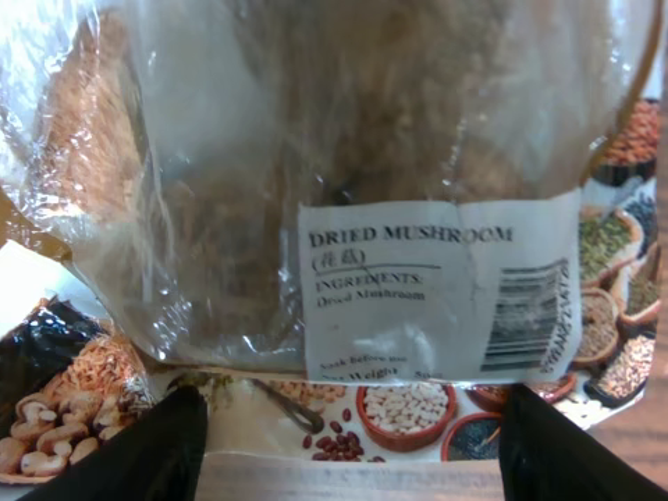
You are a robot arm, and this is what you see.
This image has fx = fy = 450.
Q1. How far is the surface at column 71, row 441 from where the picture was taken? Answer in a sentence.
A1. The surface at column 71, row 441 lies at roughly 9.6 centimetres from the camera.

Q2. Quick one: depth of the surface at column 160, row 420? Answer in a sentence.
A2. Looking through the camera, the surface at column 160, row 420 is about 7.9 centimetres away.

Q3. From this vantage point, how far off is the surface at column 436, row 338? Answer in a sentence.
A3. The surface at column 436, row 338 has a depth from the camera of 7.5 centimetres.

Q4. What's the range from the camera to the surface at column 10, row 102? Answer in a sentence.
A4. The distance between the lens and the surface at column 10, row 102 is 7.7 centimetres.

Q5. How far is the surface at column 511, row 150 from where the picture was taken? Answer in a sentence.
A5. The distance between the lens and the surface at column 511, row 150 is 6.7 centimetres.

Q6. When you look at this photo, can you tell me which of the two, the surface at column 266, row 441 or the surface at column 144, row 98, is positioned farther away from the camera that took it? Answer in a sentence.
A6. In this photo, of the surface at column 266, row 441 and the surface at column 144, row 98, the more distant one is the surface at column 266, row 441.

